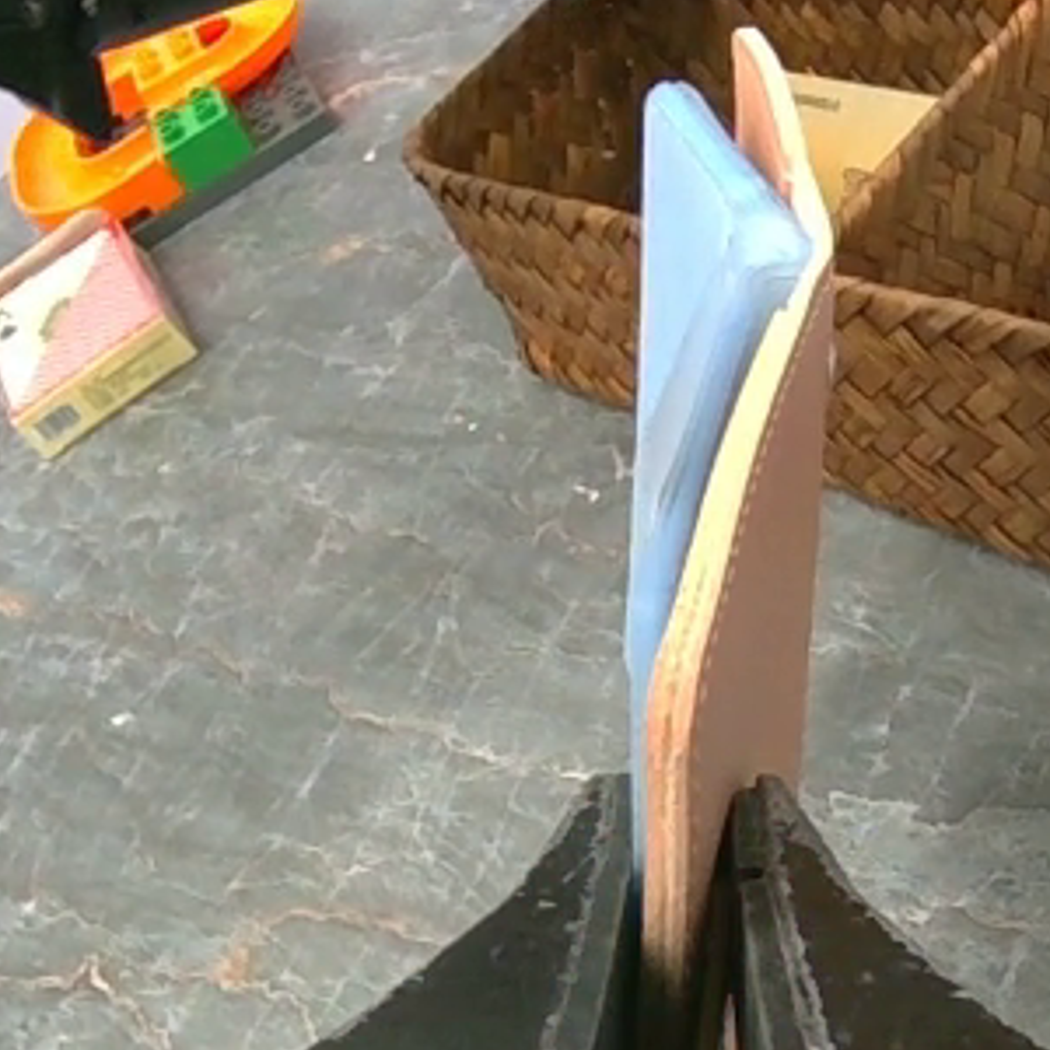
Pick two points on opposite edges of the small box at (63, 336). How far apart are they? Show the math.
Real size ~ 6.6 cm
Edge pixels: (0, 382), (151, 275)
Apparent size = sqrt((151 - 0)**2 + (382 - 275)**2) = 185 px
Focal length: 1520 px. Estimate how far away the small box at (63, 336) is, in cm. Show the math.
Distance = focal length * real size / apparent size = 1520 * 6.6 / 185 = 54.2 cm
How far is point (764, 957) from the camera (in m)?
0.10
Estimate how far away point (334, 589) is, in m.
0.43
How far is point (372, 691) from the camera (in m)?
0.40
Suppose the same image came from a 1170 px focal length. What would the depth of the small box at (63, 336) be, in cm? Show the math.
Distance = focal length * real size / apparent size = 1170 * 6.6 / 185 = 41.7 cm
